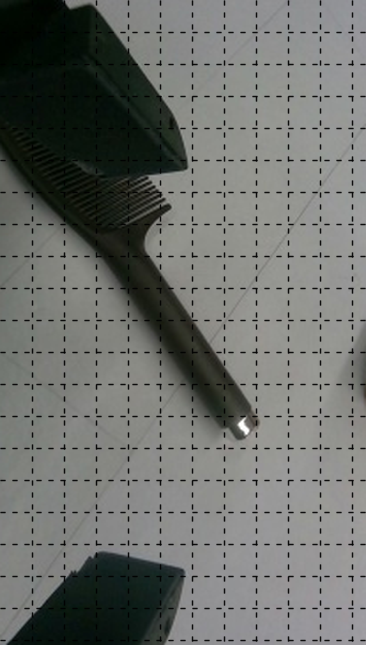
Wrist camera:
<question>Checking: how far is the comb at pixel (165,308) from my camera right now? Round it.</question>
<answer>18 centimetres</answer>
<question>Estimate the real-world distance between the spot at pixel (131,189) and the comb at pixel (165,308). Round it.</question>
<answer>6 centimetres</answer>
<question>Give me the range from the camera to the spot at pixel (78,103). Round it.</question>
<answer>7 centimetres</answer>
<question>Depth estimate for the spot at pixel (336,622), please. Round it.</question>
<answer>21 centimetres</answer>
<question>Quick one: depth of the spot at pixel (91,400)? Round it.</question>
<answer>18 centimetres</answer>
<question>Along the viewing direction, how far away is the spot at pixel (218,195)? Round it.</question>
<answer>21 centimetres</answer>
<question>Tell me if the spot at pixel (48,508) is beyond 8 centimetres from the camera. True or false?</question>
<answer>true</answer>
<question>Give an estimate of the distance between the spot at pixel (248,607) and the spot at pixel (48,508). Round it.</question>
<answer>12 centimetres</answer>
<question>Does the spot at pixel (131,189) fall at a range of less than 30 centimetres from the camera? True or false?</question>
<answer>true</answer>
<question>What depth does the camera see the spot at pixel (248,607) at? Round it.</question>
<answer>19 centimetres</answer>
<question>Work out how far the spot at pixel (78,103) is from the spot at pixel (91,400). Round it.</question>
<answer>14 centimetres</answer>
